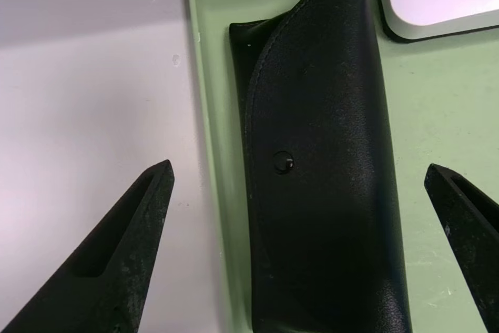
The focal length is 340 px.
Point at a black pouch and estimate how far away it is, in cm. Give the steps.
Position in the image: (326, 232)
Endpoints: (247, 189), (394, 173)
Apparent size = sqrt((394 - 247)^2 + (189 - 173)^2) = 148 px
True size ≈ 6.4 cm
Distance from the camera = focal length * true size / apparent size = 340 * 6.4 / 148 = 14.7 cm
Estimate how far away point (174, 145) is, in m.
0.18
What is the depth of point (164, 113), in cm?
18.6
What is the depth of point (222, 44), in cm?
18.4
